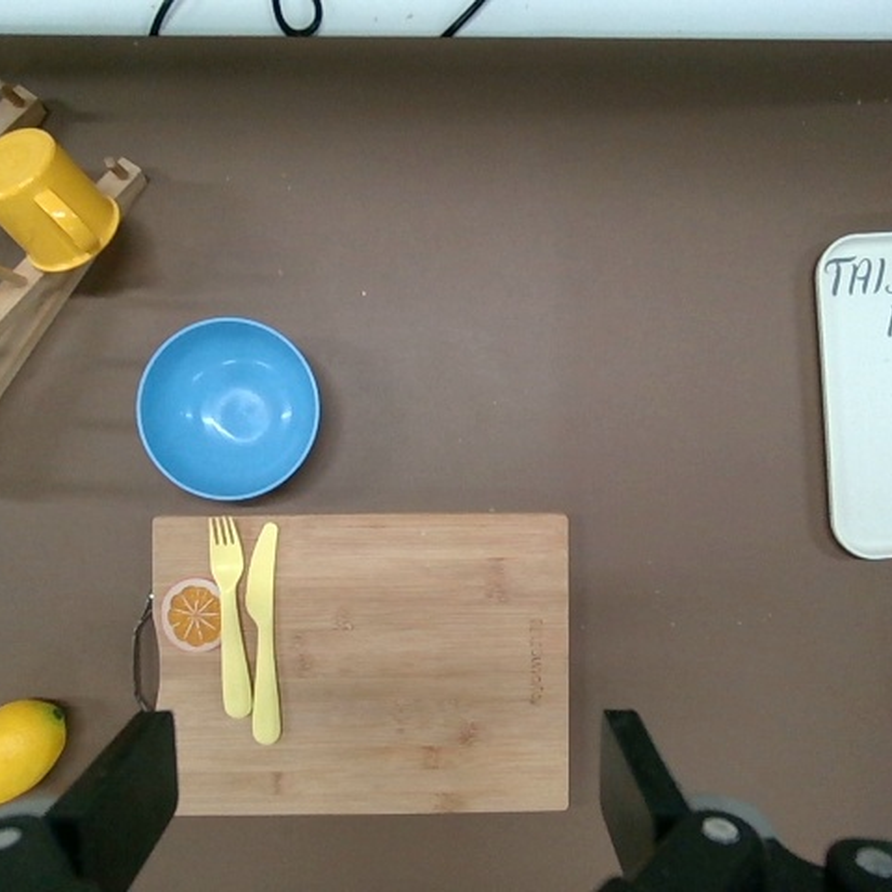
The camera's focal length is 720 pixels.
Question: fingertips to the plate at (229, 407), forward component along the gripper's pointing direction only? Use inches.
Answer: 16.3in

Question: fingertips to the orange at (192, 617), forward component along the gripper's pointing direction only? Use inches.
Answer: 15.5in

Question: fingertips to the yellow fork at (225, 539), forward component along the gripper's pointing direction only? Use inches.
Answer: 15.7in

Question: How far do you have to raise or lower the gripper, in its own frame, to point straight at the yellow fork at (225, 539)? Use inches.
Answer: 1.6in down

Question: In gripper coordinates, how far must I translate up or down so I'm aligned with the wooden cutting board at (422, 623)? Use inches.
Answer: 4.2in down

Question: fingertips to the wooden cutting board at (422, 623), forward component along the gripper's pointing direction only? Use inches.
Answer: 15.6in

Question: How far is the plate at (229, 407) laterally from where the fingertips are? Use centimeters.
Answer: 15.4cm to the left

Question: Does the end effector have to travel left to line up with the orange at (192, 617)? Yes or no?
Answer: yes

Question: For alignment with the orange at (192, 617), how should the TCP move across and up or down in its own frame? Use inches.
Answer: 7.1in to the left, 4.0in down

